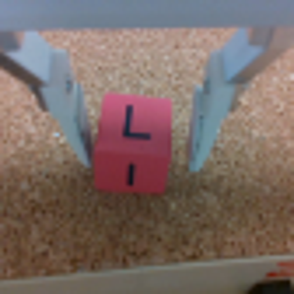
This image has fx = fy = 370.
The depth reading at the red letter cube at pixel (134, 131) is 18.7 centimetres.
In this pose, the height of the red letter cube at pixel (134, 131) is 2.2 centimetres.
